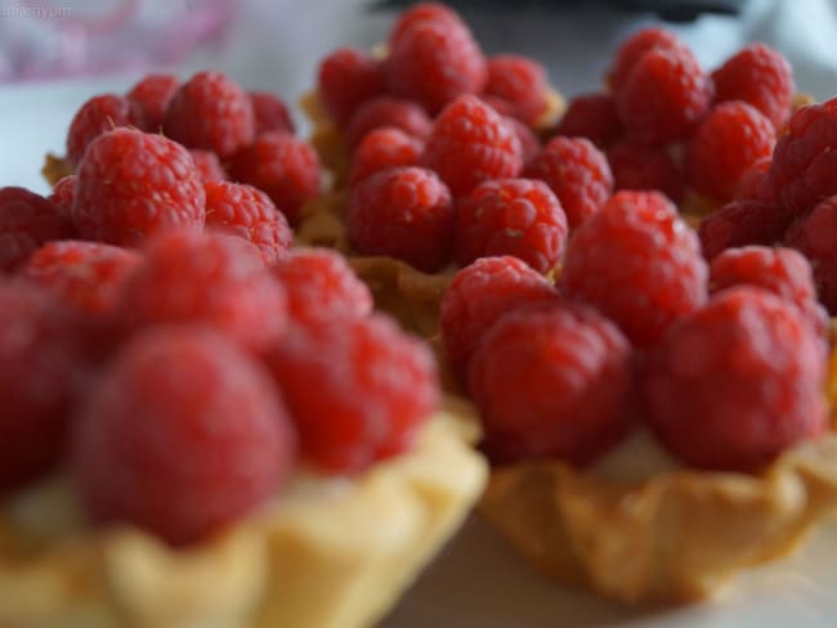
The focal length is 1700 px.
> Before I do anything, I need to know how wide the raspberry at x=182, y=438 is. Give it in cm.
Something like 1.9 centimeters.
